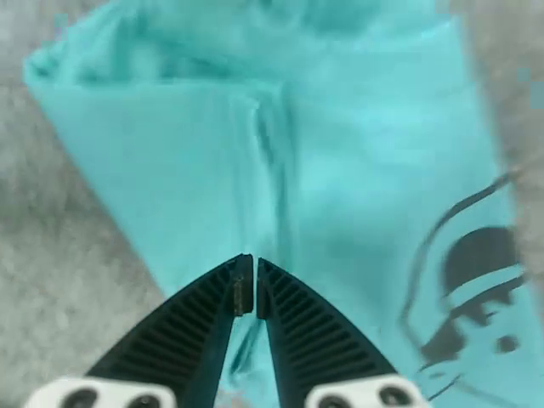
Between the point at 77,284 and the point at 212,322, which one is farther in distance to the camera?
the point at 77,284

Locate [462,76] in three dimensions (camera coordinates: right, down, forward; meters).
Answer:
(0.062, -0.044, 0.131)

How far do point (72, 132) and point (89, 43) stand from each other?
0.104ft

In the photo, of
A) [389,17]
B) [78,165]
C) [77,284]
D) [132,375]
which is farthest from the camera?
[77,284]

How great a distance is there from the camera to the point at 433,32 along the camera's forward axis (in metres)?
0.125

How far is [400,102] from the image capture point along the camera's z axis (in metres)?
0.131

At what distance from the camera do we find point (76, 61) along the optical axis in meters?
0.122

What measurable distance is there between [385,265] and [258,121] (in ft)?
0.262

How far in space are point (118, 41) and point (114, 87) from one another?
15mm

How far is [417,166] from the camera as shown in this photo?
140 millimetres

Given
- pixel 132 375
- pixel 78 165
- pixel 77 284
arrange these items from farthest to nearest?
1. pixel 77 284
2. pixel 78 165
3. pixel 132 375

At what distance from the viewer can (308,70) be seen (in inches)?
5.01

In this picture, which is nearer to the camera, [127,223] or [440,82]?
[440,82]

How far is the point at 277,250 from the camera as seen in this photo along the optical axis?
157 millimetres

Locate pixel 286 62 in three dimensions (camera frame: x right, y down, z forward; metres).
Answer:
(0.002, -0.046, 0.126)

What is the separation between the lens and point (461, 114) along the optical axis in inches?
5.29

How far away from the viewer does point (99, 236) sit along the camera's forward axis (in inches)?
6.35

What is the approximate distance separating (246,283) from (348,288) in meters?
0.063

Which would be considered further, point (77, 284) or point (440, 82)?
point (77, 284)

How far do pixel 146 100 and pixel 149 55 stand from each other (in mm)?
14

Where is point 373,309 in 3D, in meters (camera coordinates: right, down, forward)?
(0.041, 0.047, 0.171)

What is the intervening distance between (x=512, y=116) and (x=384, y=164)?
0.048m

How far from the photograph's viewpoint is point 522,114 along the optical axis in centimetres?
13.7
